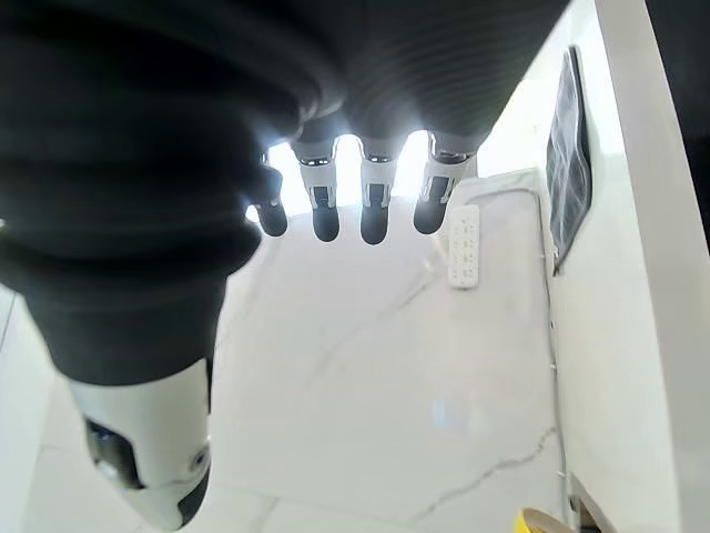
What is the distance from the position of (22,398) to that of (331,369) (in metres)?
0.945

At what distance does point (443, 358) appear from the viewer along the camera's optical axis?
791 mm

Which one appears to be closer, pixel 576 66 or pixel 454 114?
pixel 454 114

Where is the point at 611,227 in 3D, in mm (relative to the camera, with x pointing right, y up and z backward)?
(271, 56, -351)

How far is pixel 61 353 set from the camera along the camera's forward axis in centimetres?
6.0

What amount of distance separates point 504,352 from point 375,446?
352mm

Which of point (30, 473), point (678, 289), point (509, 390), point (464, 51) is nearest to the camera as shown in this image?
point (464, 51)

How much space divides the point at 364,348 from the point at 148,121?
84.1cm

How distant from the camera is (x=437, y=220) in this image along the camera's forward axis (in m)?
0.178

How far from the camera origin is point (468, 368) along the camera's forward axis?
2.515ft

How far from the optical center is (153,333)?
6.2cm

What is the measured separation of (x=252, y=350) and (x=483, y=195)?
2.384 feet

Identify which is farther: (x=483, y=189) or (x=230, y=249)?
(x=483, y=189)

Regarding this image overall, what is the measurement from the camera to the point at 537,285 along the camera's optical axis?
75.3 cm

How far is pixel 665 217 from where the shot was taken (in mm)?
291

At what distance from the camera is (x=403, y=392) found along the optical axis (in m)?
0.806

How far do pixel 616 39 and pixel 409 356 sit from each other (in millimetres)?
642

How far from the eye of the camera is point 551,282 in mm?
691

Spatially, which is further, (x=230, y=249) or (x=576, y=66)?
(x=576, y=66)

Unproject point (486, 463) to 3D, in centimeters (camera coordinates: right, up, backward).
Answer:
(29.6, -36.1, -70.8)

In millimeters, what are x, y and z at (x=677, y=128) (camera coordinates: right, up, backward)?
(296, 136, -303)

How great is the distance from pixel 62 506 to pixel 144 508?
1.306 metres

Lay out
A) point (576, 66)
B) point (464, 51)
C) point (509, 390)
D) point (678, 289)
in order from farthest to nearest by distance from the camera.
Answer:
point (509, 390) > point (576, 66) > point (678, 289) > point (464, 51)
